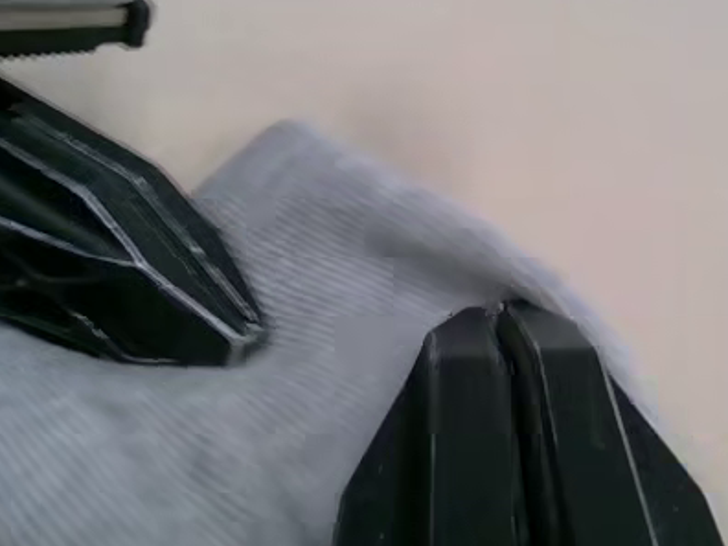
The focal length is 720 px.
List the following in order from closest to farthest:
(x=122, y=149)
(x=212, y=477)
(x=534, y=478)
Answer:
(x=534, y=478), (x=212, y=477), (x=122, y=149)

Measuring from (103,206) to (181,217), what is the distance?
0.011m

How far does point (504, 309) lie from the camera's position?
8.9 cm

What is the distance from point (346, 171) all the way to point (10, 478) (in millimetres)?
66

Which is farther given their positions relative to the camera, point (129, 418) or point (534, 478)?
point (129, 418)

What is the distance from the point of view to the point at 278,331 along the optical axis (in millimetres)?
112

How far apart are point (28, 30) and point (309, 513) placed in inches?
3.88

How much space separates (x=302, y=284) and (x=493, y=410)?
2.23 inches

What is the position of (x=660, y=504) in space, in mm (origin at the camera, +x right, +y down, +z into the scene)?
(25, 20, 58)

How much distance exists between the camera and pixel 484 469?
6.1 centimetres

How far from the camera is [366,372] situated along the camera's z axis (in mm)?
102

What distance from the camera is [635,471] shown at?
6.1 cm

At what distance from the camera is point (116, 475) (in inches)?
3.43

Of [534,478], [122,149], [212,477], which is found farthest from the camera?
[122,149]

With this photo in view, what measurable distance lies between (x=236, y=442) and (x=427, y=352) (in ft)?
0.101

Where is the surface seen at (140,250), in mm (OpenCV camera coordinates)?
(-32, -3, 110)

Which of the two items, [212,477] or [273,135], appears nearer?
[212,477]

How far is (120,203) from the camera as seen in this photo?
0.116 m

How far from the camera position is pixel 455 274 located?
0.109m

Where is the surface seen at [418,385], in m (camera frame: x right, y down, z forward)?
(0.006, 0.011, 0.072)

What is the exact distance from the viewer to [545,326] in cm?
8.0
